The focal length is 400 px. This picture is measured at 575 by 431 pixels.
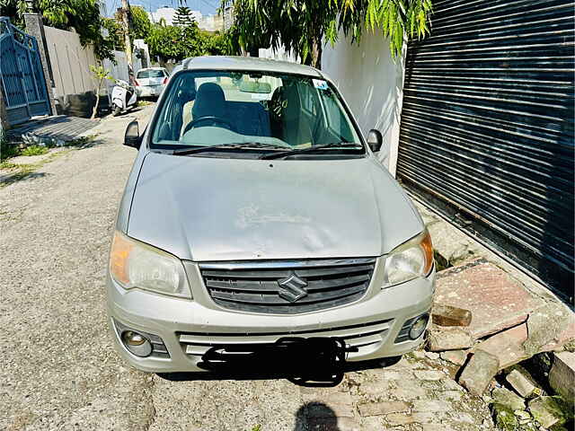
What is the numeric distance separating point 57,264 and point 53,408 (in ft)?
6.04

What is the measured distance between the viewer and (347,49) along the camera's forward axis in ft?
23.1

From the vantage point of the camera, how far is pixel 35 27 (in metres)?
11.7

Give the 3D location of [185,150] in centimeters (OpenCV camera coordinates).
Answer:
(-68, -43, 265)

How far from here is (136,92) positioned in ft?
55.6

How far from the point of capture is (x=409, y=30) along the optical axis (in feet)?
14.2

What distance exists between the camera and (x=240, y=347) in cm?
187

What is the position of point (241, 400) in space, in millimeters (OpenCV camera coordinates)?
(-260, 1038, 2240)

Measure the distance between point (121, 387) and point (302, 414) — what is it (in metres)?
1.04

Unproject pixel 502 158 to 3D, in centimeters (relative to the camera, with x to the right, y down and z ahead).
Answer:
(189, -50, 350)

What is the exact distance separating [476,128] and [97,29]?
16329 millimetres

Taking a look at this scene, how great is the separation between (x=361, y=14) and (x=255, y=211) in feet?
13.5

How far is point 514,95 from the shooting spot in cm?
334

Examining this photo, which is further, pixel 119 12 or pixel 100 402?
pixel 119 12

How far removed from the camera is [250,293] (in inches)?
72.3

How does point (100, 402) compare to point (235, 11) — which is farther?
point (235, 11)

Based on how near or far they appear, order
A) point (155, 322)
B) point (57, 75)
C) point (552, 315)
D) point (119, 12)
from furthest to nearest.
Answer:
point (119, 12) > point (57, 75) > point (552, 315) > point (155, 322)

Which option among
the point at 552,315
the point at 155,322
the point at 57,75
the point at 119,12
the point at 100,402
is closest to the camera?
the point at 155,322

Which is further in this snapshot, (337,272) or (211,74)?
(211,74)

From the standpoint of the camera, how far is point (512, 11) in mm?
3369

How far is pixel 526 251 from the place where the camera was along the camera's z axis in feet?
10.6

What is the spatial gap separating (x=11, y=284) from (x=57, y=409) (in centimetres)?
166

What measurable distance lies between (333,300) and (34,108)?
1232cm
